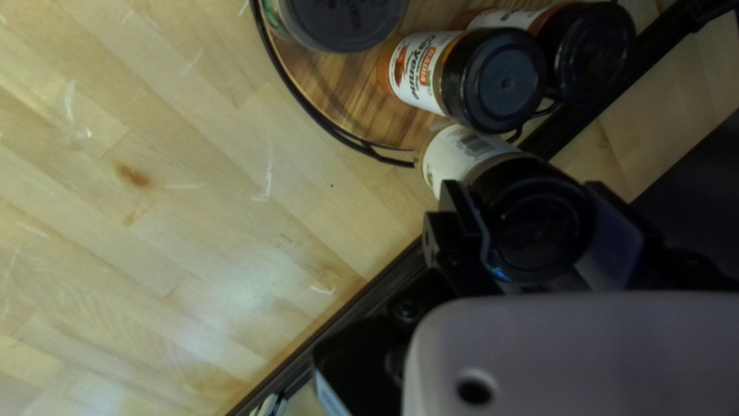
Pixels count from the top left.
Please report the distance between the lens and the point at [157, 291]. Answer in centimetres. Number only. 30.4
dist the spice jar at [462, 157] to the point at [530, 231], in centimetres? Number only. 6.4
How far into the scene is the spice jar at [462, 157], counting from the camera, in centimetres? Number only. 17.9
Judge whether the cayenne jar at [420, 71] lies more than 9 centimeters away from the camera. yes
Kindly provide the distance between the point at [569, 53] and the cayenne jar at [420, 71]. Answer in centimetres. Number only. 6.9
